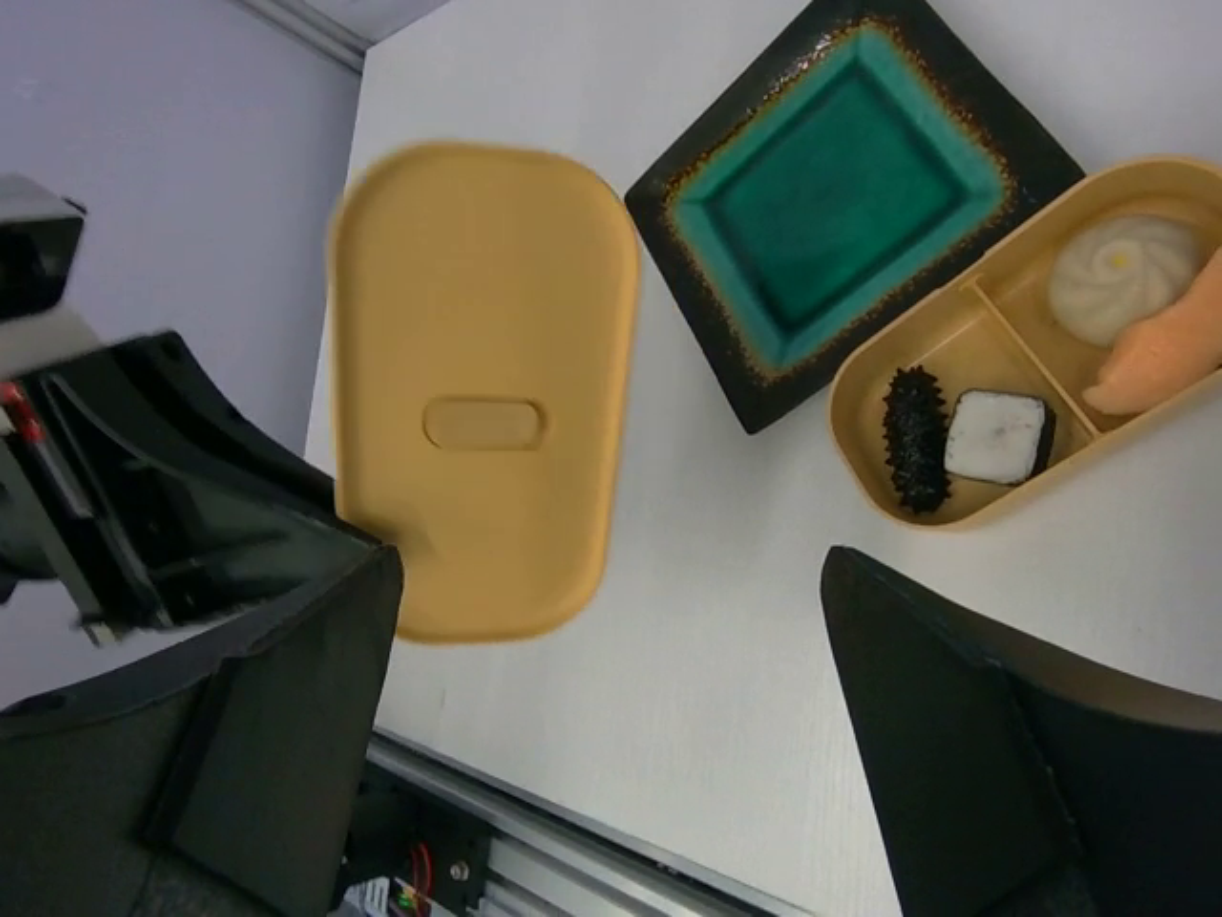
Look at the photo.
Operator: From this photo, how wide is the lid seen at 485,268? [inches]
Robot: 3.9
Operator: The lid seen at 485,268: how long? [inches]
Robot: 7.0
